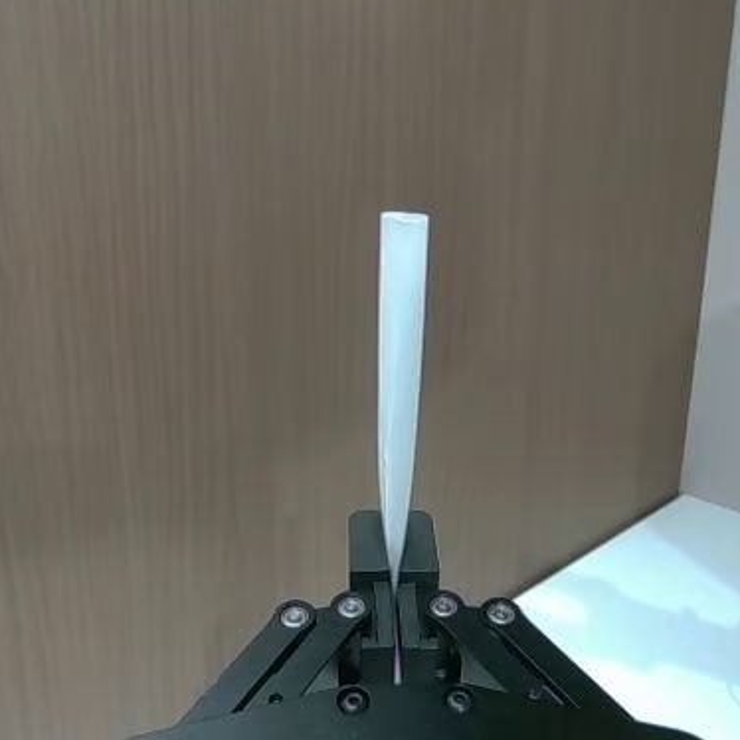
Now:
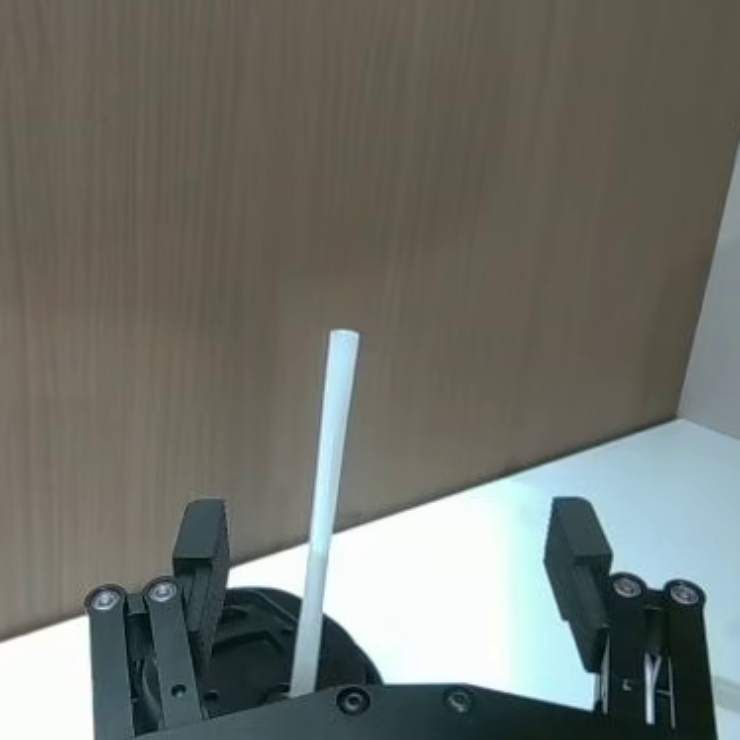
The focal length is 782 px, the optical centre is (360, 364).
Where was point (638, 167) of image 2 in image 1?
[616, 264]
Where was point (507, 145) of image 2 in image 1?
[487, 274]
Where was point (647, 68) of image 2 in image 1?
[615, 169]
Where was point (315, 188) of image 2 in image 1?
[299, 362]
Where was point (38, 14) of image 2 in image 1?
out of view
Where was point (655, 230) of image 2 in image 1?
[640, 319]
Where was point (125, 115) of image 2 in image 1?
[97, 339]
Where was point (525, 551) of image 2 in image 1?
hidden
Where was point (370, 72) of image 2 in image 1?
[344, 237]
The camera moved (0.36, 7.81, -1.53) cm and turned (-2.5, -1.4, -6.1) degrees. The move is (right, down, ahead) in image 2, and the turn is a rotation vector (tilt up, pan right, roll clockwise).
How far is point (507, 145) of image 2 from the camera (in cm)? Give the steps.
Match in image 1: (487, 274)
Lens distortion: small
With the camera's turn undone = (487, 274) rotated by (2.5, 1.4, 6.1) degrees = (518, 254)
Parallax in y = 254 − 145 = 109 px
Pixels from centre = 254 − 364 = -110 px
Depth = (focal length × move down − pixels from centre × move ahead) / parallax = (782 × 7.81 − (-110) × (-1.53)) / 109 = (6107.42 − 168.3) / 109 = 5939.12 / 109 = 54.5 cm
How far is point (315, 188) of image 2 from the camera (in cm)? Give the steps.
Match in image 1: (299, 362)
Lens distortion: small
With the camera's turn undone = (299, 362) rotated by (2.5, 1.4, 6.1) degrees = (320, 322)
Parallax in y = 322 − 188 = 134 px
Pixels from centre = 322 − 364 = -42 px
Depth = (focal length × move down − pixels from centre × move ahead) / parallax = (782 × 7.81 − (-42) × (-1.53)) / 134 = (6107.42 − 64.26) / 134 = 6043.16 / 134 = 45.1 cm
